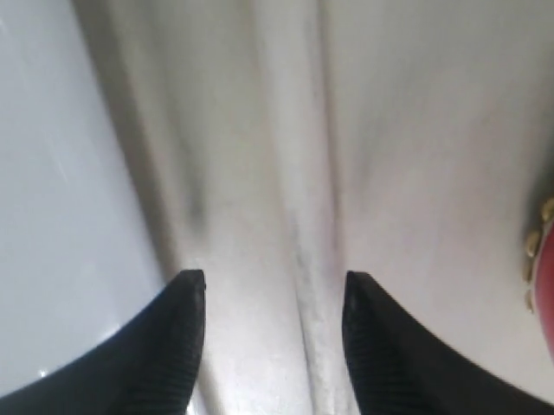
Prompt: Report the depth value at the tray near (53, 217).
(A) 11.6 cm
(B) 34.9 cm
(C) 20.1 cm
Response: A

Prompt: What's the depth of the surface at (134, 375) in this frame?
(A) 1.3 cm
(B) 3.9 cm
(C) 2.3 cm
(D) 6.7 cm
Response: D

Prompt: How far away does the surface at (423, 170) sit from the point where this was shot?
(A) 2.7 cm
(B) 4.5 cm
(C) 7.5 cm
(D) 12.6 cm
Response: D

Prompt: How far back from the lens is the surface at (85, 67)?
(A) 5.3 cm
(B) 9.8 cm
Response: B

Prompt: What is the depth value of the surface at (291, 89)?
(A) 10.8 cm
(B) 19.9 cm
Response: A

Prompt: Quick one: depth of the surface at (257, 150)?
(A) 6.5 cm
(B) 11.5 cm
Response: B

Prompt: i need the depth for the surface at (44, 233)
(A) 11.8 cm
(B) 33.0 cm
(C) 55.2 cm
(D) 19.7 cm
Response: A

